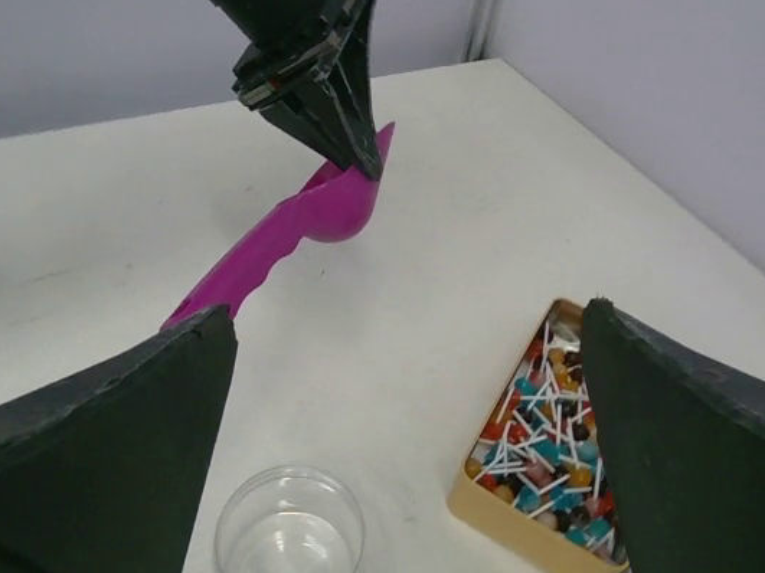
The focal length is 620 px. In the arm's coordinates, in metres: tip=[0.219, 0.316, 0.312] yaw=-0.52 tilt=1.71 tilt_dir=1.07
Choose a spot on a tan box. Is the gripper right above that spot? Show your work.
Tan box: at (519, 533)
Where the gripper would land: below the image
Offset right in the image ≈ 0.110 m
Offset up in the image ≈ 0.066 m
Image right, in the arm's axes = (cos(yaw), sin(yaw)) = (cos(-0.52), sin(-0.52)) = (0.868, -0.497)
Image up, in the arm's axes = (-sin(yaw), cos(yaw)) = (0.497, 0.868)
Move = offset right × image right + offset up × image up = 0.110 × (0.868, -0.497) + 0.066 × (0.497, 0.868) = (0.128, 0.003) m
Goal = tip + move = (0.219, 0.316) + (0.128, 0.003) = (0.347, 0.319) m
Length of the move = √(0.128² + 0.003²) = 0.128 m
Lined up (within 0.02 m)? 0.128 ≥ 0.02, so no
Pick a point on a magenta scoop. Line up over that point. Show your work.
Magenta scoop: at (323, 213)
Where the gripper would land: below the image
Offset right in the image ≈ -0.033 m
Offset up in the image ≈ 0.192 m
Image right, in the arm's axes = (cos(yaw), sin(yaw)) = (cos(-0.52), sin(-0.52)) = (0.868, -0.497)
Image up, in the arm's axes = (-sin(yaw), cos(yaw)) = (0.497, 0.868)
Move = offset right × image right + offset up × image up = -0.033 × (0.868, -0.497) + 0.192 × (0.497, 0.868) = (0.067, 0.183) m
Goal = tip + move = (0.219, 0.316) + (0.067, 0.183) = (0.286, 0.499) m
Length of the move = √(0.067² + 0.183²) = 0.195 m
Lined up before the move (within 0.02 m)? 0.195 ≥ 0.02, so no
